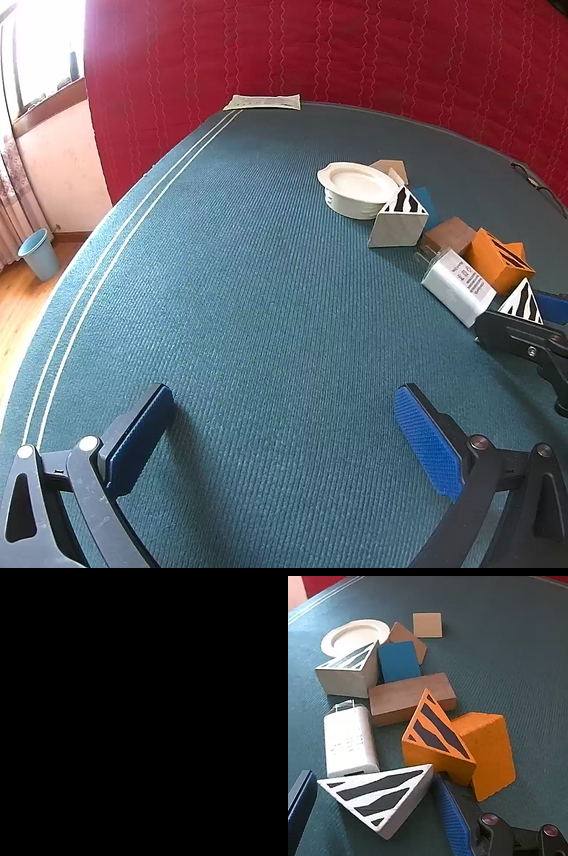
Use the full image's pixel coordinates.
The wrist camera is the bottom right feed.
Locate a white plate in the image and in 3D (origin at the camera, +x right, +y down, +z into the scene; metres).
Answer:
(355, 635), at (-0.068, -0.078, 0.200)

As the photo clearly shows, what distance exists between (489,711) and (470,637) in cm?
9.9

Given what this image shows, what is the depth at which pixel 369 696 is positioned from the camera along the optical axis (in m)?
0.15

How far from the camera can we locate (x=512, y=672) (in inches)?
7.55

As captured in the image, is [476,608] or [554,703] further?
[476,608]

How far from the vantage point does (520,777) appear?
131mm

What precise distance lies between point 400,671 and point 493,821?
0.431 ft

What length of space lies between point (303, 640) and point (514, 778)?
0.27 m

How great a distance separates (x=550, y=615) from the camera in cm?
27.1

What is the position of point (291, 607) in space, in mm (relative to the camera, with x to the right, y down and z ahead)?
(-1029, -884, 1377)

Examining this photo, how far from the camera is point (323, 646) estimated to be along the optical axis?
186 mm

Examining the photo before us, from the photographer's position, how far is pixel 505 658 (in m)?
0.20

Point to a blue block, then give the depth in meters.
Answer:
[398,661], 0.174 meters

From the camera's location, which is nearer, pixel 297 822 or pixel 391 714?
pixel 297 822

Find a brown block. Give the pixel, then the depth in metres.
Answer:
(411, 698), 0.154 metres

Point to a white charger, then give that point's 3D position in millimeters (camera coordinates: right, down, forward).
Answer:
(351,740), at (-44, 14, 123)

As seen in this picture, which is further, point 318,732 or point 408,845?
point 318,732

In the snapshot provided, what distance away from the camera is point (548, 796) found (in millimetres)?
122

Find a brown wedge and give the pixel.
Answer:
[407, 636]

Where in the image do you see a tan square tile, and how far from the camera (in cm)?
(428, 625), 22.3 cm

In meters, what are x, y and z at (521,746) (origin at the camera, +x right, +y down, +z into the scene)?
(0.066, 0.021, 0.145)

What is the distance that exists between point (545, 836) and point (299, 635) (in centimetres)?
31.9

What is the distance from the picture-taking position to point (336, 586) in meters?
0.37
